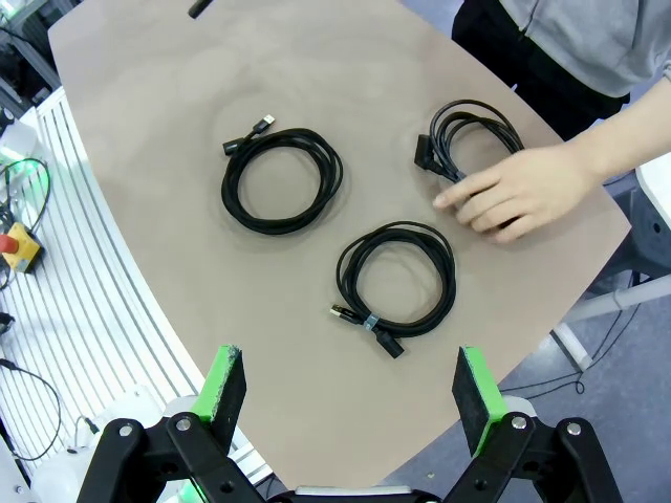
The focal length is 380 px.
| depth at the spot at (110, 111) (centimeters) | 53.3 |
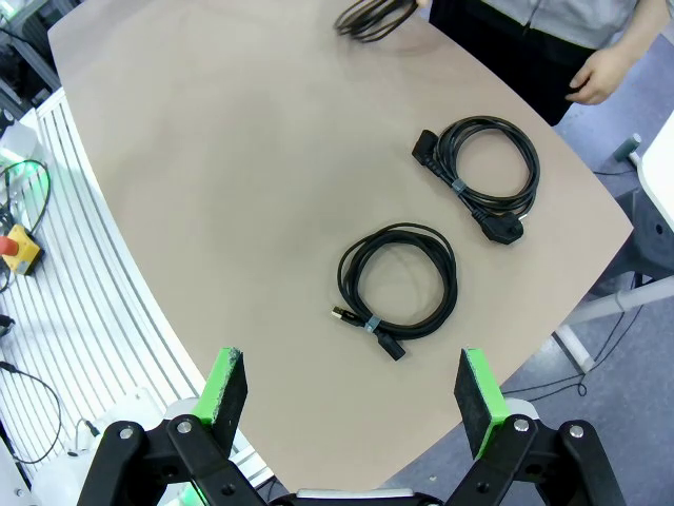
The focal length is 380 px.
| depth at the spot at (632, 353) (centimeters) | 121.7 |
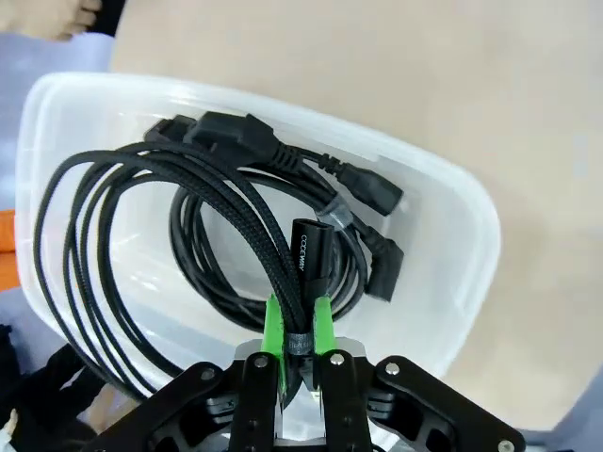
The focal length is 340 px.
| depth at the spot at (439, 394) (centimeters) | 8.7 |
